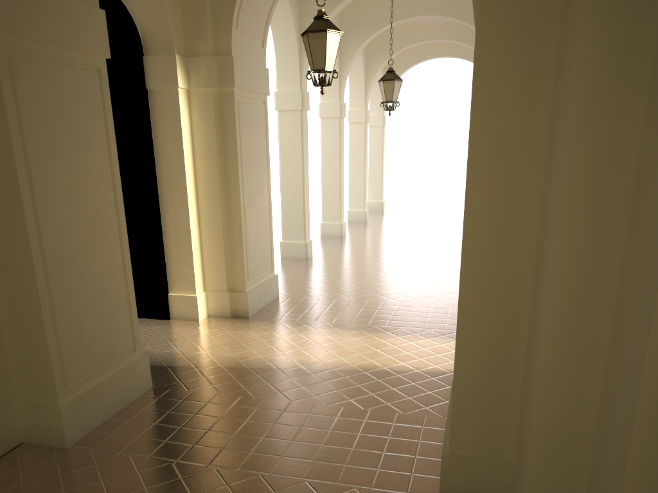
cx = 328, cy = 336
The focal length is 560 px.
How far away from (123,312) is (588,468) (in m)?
4.90

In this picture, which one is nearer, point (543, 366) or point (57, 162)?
point (543, 366)

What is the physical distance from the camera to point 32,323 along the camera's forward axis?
5082mm

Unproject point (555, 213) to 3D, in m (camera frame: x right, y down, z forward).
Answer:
(1.17, -0.63, 2.89)

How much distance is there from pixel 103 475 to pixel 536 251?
398 cm

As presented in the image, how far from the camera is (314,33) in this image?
6270 mm

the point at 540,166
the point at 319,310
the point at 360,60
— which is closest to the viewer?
the point at 540,166

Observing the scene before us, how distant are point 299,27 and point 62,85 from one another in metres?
9.27

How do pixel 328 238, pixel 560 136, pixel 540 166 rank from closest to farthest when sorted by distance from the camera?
pixel 560 136 < pixel 540 166 < pixel 328 238

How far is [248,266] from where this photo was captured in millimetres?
9440

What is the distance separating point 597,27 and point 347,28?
1548 centimetres

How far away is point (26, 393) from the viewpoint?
17.6ft

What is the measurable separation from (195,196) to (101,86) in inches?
133

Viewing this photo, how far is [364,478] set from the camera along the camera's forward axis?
4.84m

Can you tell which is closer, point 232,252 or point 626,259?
point 626,259

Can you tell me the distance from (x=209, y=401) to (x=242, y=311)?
11.0 ft

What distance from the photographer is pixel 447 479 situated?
4436 mm

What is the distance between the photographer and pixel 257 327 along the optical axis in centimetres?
895

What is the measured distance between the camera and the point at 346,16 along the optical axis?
1598 cm

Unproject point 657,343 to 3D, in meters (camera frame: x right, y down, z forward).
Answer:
(1.23, 0.03, 2.11)

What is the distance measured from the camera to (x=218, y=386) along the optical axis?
6.74 m

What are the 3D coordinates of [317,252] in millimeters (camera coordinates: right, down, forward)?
(-306, -2277, 15313)

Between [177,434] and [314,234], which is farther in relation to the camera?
[314,234]
